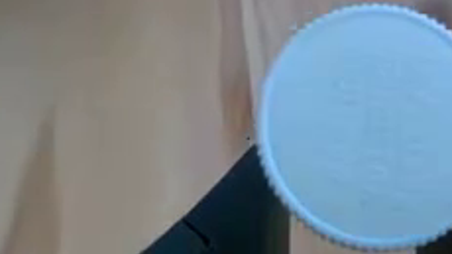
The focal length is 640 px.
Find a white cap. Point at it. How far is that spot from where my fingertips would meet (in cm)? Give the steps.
Where the fingertips would meet: at (356, 162), depth ≈ 10.9 cm
White cap: at (380, 111), depth ≈ 6.7 cm
Forward = object depth - fingertip depth = 6.7 - 10.9 = -4.2 cm
Right of the fingertips ≈ -0.2 cm
Down from the fingertips ≈ -1.3 cm
Distance = √(forward² + right² + down²) = √((-4.2)² + (-0.2)² + (-1.3)²) = 4.4 cm
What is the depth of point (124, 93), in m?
0.327
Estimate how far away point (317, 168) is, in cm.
6.6
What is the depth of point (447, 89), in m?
0.067
